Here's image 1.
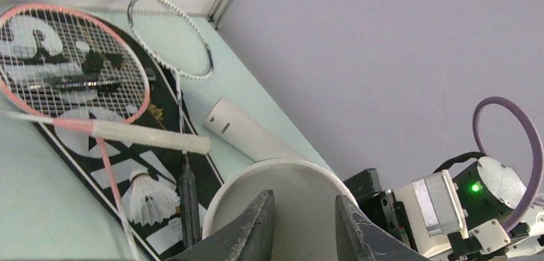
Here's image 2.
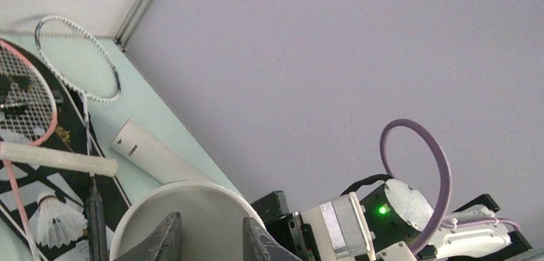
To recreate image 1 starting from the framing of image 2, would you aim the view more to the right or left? Left.
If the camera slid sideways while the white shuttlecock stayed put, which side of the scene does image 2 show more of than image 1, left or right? Right.
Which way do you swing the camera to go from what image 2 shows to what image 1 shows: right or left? Left.
